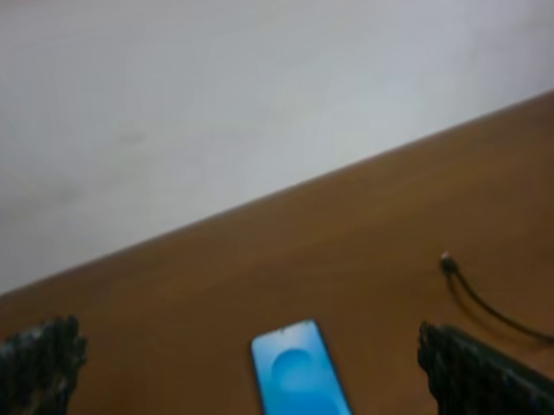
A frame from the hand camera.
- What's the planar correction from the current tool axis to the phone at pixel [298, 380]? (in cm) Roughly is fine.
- right 4 cm and down 24 cm
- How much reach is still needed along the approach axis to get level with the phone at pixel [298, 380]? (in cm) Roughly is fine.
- 18 cm
